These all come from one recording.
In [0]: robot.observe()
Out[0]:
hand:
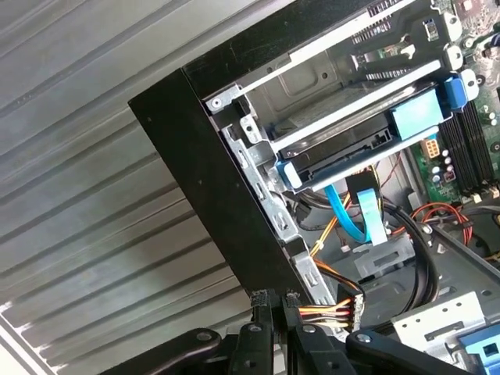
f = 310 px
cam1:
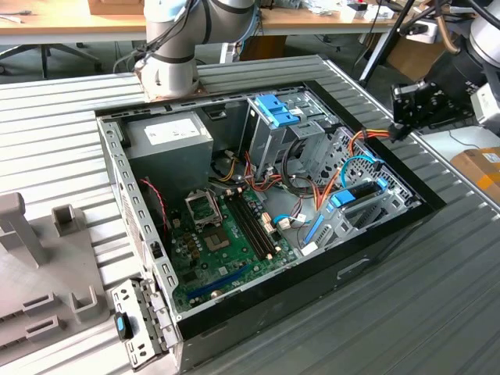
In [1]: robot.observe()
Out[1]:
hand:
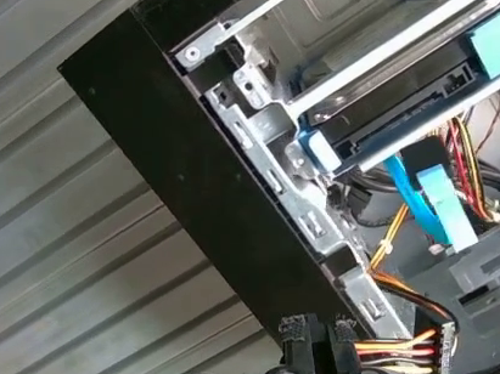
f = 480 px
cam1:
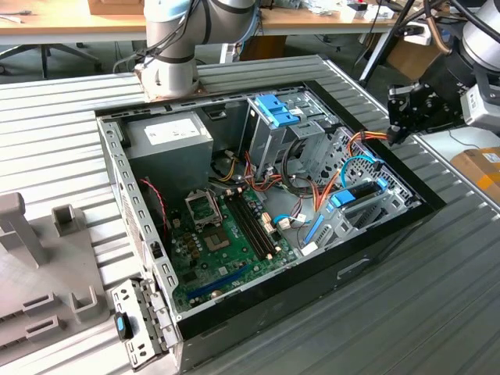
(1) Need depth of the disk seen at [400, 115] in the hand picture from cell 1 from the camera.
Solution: 18.9 cm
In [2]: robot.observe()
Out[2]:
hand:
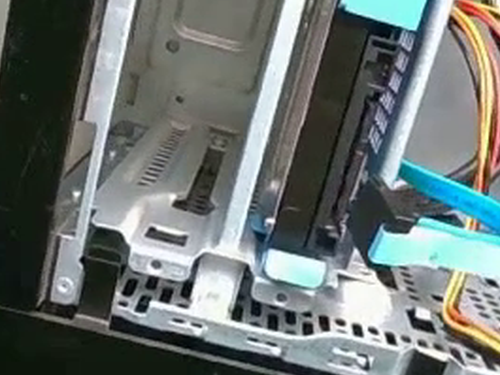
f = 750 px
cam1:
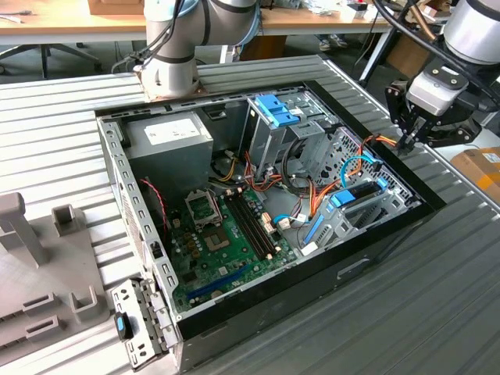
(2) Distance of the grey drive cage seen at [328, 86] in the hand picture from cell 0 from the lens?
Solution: 32.3 cm
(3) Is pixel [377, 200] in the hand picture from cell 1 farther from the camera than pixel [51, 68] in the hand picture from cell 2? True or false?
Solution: True
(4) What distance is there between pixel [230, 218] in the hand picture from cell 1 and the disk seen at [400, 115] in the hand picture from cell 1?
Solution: 7.9 cm
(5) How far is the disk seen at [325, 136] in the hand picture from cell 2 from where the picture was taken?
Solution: 20.1 cm
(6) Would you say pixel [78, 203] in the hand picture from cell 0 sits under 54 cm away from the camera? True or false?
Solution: True
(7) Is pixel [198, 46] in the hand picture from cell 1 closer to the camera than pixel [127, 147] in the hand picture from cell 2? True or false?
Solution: True
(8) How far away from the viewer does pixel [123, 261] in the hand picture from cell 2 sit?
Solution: 20.0 cm
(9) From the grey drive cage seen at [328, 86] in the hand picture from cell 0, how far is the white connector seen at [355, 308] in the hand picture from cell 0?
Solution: 23.0 cm
